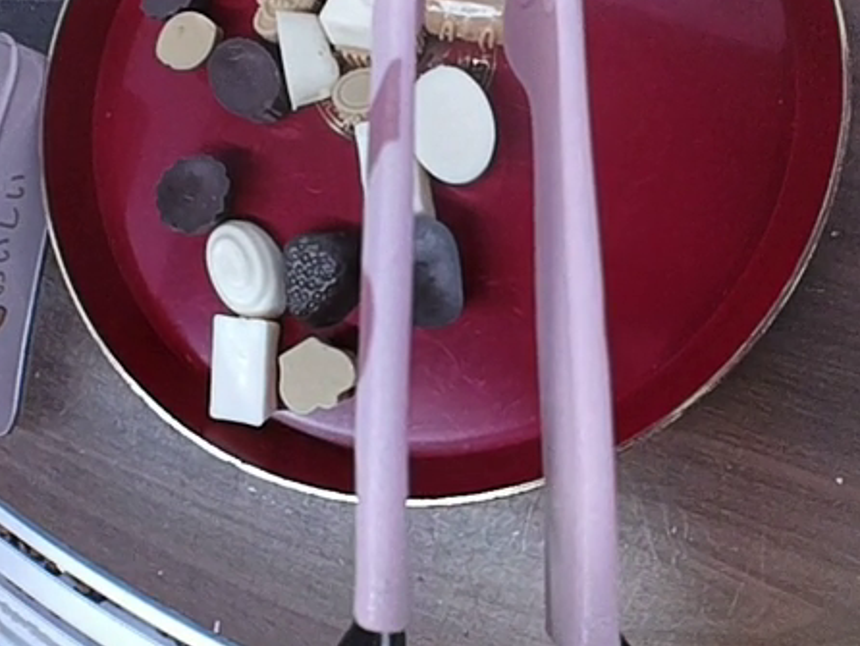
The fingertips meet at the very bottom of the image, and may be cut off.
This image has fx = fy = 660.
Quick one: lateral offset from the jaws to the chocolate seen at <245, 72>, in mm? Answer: 82 mm left
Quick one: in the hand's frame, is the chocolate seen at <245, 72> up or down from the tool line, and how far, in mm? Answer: 68 mm up
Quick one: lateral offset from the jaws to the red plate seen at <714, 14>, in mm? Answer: 83 mm right
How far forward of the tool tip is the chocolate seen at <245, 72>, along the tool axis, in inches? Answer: 6.4 in
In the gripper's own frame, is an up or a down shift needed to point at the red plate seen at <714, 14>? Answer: up
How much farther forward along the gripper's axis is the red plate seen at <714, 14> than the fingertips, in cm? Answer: 16.5 cm
